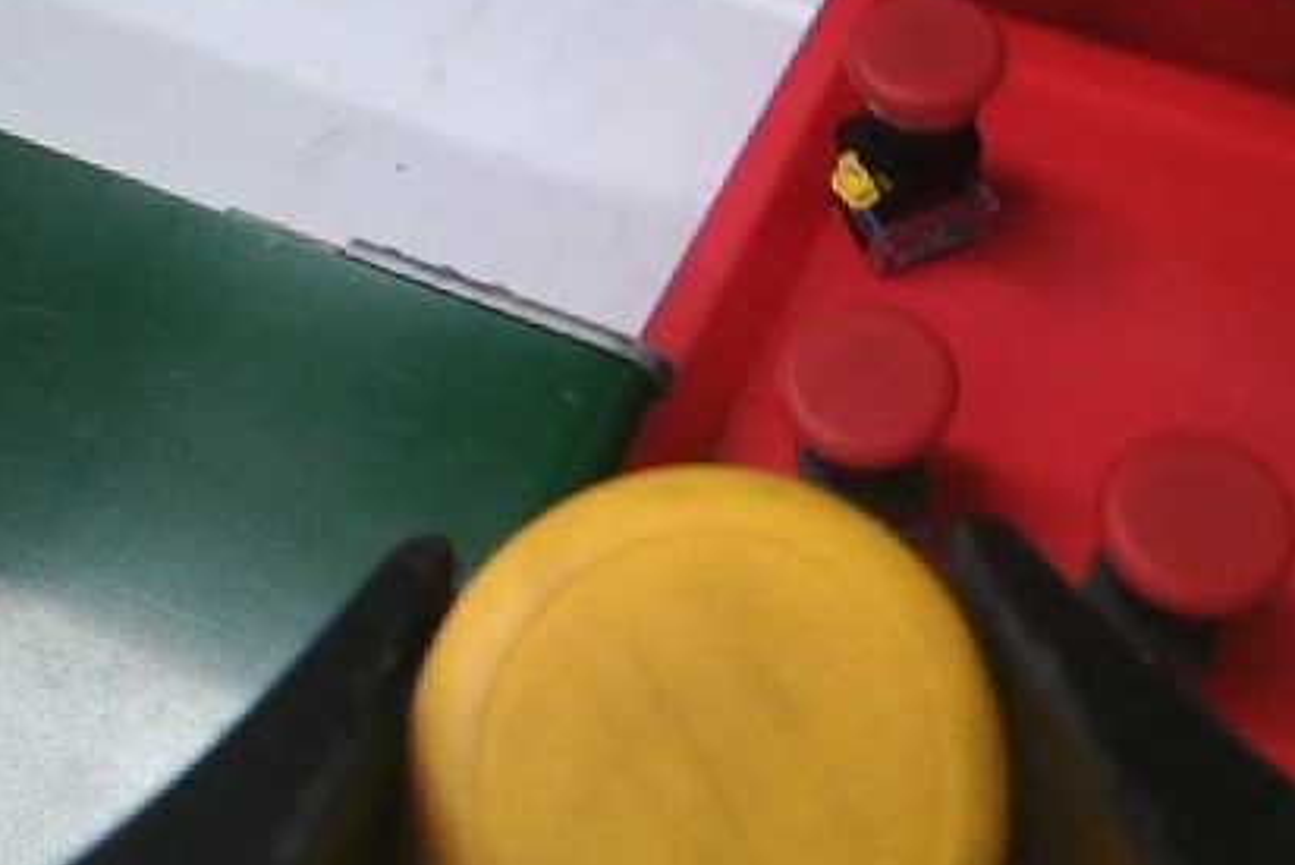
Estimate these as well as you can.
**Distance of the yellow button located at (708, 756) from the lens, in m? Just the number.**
0.087

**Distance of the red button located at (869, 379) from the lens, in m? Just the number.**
0.320

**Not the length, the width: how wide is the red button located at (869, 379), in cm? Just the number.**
3.5

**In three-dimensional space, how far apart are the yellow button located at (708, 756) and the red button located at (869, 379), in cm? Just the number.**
23.6

